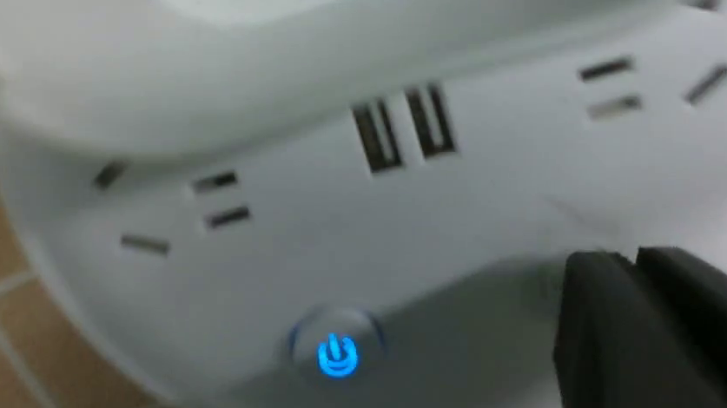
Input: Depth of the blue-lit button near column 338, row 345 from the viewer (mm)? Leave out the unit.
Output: 134
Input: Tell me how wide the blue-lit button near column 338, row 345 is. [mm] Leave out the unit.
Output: 16
